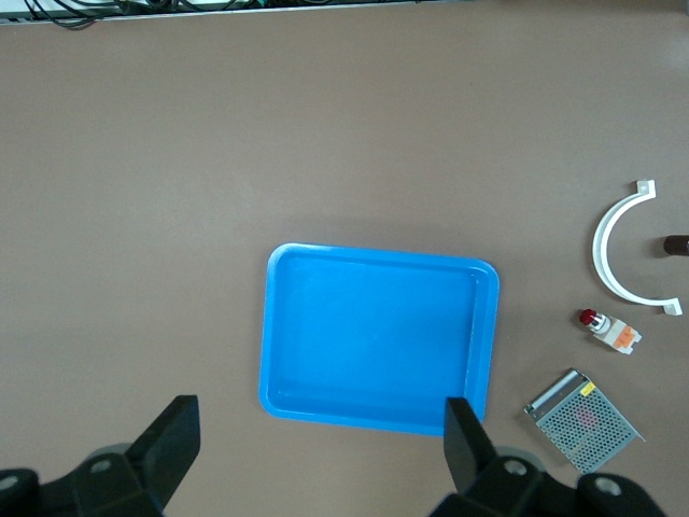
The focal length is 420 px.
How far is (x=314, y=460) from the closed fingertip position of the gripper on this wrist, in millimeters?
551

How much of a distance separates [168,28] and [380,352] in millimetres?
583

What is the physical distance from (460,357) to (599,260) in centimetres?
24.3

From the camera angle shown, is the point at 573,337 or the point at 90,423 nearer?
the point at 573,337

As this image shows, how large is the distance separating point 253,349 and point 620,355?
1.821 ft

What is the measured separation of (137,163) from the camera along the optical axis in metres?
0.637

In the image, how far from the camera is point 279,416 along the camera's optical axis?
24.51 inches

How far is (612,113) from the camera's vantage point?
595 mm

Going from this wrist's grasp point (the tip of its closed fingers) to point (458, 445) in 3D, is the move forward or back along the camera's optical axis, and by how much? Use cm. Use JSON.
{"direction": "back", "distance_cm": 3.4}

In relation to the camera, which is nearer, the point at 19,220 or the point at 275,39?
the point at 275,39

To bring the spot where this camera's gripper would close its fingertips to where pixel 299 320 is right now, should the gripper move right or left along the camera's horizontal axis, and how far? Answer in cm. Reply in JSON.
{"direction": "left", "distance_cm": 6.3}

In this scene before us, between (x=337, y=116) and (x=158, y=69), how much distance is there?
0.922 ft

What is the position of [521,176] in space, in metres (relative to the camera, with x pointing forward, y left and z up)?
(0.608, -0.254, 0.127)

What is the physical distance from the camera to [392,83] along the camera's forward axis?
60.9cm

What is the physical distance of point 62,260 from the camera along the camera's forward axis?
653 mm

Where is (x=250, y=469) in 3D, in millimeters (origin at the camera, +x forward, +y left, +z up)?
(661, 156, -328)

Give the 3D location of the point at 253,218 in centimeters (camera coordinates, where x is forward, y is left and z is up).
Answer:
(63.3, 14.3, 6.8)

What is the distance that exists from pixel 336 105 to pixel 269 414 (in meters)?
0.470

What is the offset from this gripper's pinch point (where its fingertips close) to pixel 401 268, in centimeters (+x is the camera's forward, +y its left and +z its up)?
(46.1, -9.0, 5.4)

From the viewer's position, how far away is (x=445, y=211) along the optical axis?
24.33 inches

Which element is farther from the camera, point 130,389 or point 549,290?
point 130,389

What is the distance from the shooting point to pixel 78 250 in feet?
2.136

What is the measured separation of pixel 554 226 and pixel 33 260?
0.806m

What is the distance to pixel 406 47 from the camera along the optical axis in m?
0.604

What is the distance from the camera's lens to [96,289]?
654mm
